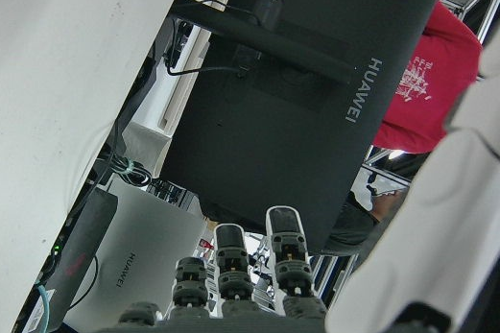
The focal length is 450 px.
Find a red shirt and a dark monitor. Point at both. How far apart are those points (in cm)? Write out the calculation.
Red shirt: pixel (443, 65), depth ≈ 139.6 cm
Dark monitor: pixel (281, 132), depth ≈ 74.4 cm
Difference in the image plane ≈ 70.5 cm
Depth difference = 139.6 − 74.4 = 65.2 cm
Total distance = √(difference in the image plane² + depth difference²) = √(70.5² + 65.2²) = 96.0 cm
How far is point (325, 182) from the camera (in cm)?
73.6
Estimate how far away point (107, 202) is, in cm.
76.3
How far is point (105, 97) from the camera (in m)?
0.505
